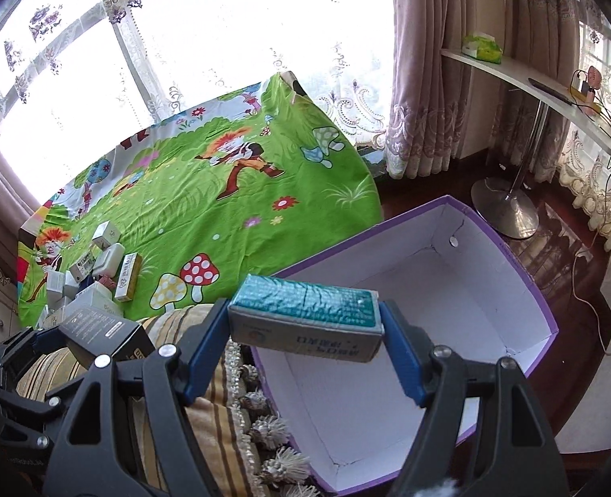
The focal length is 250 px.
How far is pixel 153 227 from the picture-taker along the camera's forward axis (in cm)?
37.2

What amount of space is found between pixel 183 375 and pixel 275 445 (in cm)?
13.9

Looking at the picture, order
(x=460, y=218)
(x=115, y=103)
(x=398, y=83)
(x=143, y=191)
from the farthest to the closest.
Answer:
(x=398, y=83)
(x=115, y=103)
(x=143, y=191)
(x=460, y=218)

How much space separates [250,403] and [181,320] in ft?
0.34

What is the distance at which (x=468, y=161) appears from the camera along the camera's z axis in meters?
1.11

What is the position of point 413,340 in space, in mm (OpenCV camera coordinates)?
(41, 35, 83)

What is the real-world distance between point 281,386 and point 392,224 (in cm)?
22.3

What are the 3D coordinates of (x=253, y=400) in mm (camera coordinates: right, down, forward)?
(-42, 125, 172)

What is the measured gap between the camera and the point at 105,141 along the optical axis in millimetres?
595

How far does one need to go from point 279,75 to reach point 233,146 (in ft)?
0.61

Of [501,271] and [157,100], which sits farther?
[157,100]

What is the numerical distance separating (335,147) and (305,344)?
0.32 meters

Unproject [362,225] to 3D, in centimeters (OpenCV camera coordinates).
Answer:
(6.9, -2.7, 29.4)

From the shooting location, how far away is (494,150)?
1.09m

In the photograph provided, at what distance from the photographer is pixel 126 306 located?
28.5cm

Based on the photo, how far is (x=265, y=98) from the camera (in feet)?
1.68

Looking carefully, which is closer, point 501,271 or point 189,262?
point 501,271

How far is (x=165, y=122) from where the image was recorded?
0.59 metres

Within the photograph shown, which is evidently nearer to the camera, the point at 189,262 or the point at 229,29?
the point at 189,262

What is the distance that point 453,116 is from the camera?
2.660ft

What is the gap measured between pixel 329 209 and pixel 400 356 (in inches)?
9.75

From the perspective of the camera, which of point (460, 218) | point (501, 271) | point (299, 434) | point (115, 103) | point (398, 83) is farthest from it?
point (398, 83)

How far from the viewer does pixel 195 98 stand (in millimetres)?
616
